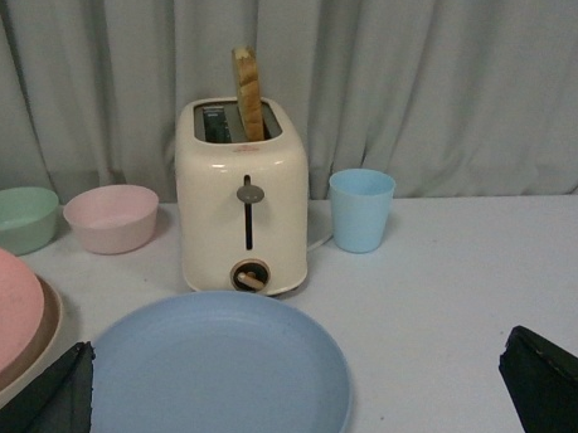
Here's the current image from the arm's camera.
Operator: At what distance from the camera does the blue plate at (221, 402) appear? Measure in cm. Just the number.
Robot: 40.9
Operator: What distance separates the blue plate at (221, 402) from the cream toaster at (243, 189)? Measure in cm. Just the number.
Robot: 18.2
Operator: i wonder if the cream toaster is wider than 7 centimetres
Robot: Yes.
